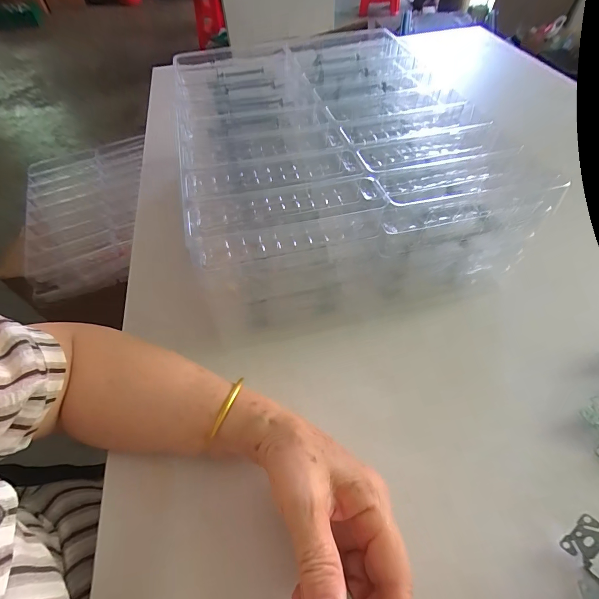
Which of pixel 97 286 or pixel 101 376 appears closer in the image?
pixel 101 376

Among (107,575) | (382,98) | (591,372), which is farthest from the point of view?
(382,98)

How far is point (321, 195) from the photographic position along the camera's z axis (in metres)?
0.331

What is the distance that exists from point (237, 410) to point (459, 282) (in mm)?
284

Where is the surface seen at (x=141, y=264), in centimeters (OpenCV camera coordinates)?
(-23.4, -5.2, 49.9)

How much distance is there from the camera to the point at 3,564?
0.164m

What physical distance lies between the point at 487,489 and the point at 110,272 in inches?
29.95

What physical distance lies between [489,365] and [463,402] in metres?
0.051

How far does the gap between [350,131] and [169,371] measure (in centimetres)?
33.5

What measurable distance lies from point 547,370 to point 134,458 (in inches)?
16.17

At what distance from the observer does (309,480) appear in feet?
0.685

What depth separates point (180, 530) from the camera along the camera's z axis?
28.3 cm

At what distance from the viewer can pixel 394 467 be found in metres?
0.306

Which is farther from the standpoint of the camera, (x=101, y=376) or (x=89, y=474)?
(x=89, y=474)

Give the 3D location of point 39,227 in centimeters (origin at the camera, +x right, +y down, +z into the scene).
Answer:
(-57.3, -15.8, 74.1)

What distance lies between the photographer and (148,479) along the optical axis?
300 mm

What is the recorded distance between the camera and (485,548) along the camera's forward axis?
263 mm

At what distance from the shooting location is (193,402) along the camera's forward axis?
273 mm

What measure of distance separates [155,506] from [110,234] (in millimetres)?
603

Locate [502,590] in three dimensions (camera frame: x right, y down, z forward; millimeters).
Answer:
(148, 212, 246)

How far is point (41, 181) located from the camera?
0.840m

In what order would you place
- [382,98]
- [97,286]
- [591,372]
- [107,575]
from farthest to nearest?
[97,286]
[382,98]
[591,372]
[107,575]
